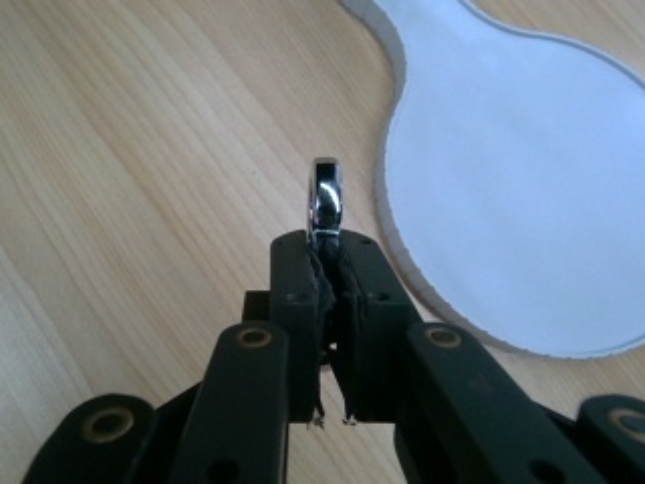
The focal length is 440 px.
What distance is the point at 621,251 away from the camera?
0.225 metres

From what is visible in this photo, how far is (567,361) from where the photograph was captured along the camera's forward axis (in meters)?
0.221

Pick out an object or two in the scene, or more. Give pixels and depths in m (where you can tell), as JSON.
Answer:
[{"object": "stand", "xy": [551, 172], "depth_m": 0.229}, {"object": "small shiny metal ring", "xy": [327, 198]}]

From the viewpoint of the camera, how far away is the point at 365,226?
21.9 centimetres

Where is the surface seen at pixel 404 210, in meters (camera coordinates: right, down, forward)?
(0.038, -0.015, 0.209)

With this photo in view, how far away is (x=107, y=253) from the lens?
194 millimetres

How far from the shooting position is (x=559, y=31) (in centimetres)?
26.9

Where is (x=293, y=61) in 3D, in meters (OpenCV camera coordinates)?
(-0.016, -0.097, 0.234)

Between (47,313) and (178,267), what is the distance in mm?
61

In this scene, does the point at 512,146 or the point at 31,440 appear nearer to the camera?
the point at 31,440

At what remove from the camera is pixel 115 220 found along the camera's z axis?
0.650 ft

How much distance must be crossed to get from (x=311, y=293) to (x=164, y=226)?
5.49 inches

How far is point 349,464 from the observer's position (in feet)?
0.632

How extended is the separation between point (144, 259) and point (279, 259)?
12.3 cm

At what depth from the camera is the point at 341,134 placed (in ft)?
0.748

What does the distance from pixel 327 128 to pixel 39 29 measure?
0.520ft

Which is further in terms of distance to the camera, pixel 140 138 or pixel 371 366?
pixel 140 138
